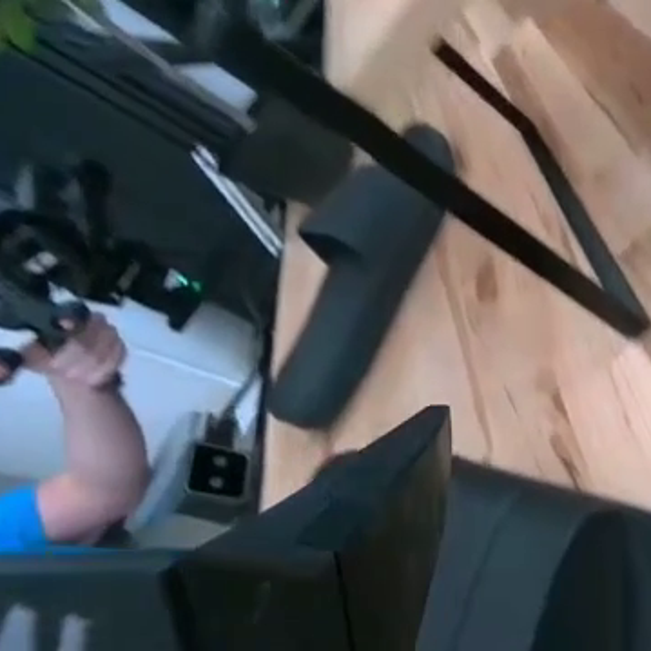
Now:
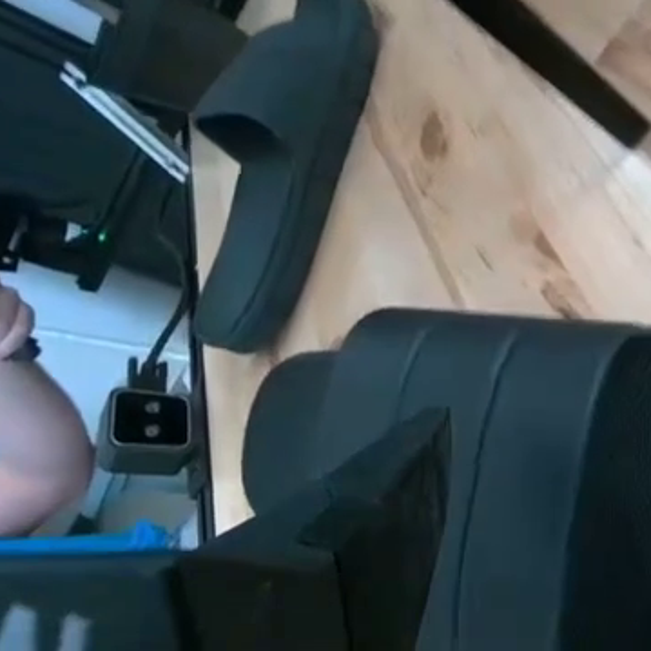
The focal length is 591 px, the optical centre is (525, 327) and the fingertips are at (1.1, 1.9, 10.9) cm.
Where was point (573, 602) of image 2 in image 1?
out of view
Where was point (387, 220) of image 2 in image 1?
[439, 341]
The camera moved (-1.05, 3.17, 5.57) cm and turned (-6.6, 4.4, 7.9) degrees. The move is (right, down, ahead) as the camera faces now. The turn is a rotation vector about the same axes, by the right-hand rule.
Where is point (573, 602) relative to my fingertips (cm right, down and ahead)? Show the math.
Same point in image 1: out of view, so can't triangulate
Estimated depth ≈ 11.9 cm
Right of the camera = (x - centre x) · depth / focal length = (573 - 525) · 11.9 / 591 = 1.0 cm
Down from the camera = (y - centre y) · depth / focal length = (602 - 327) · 11.9 / 591 = 5.5 cm
From the fingertips = (right, down, depth) - fingertips = (1.0, 5.5, 11.9) - (1.1, 1.9, 10.9) = (-0.1, 3.6, 1.0) cm
Between the fingers? no
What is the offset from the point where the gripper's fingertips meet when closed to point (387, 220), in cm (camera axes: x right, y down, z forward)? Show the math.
Same point in image 1: (439, 341)
Lens distortion: small
Corrected for the turn = (439, 341) rotated by (6.6, -4.4, -7.9) degrees = (390, 288)
Shift in y = 288 - 220 = 68 px
Pixels from centre = 288 - 327 = -39 px
Depth = (focal length · move down - pixels from centre · move ahead) / shift = (591 · 3.17 - (-39) · 5.57) / 68 = (1873.47 - (-217.23)) / 68 = 2090.7 / 68 = 30.7 cm
Right of the camera = (x - centre x) · depth / focal length = (387 - 525) · 30.7 / 591 = -7.2 cm
Down from the camera = (y - centre y) · depth / focal length = (220 - 327) · 30.7 / 591 = -5.6 cm
From the fingertips = (right, down, depth) - fingertips = (-7.2, -5.6, 30.7) - (1.1, 1.9, 10.9) = (-8.3, -7.5, 19.8) cm
Between the fingers? no
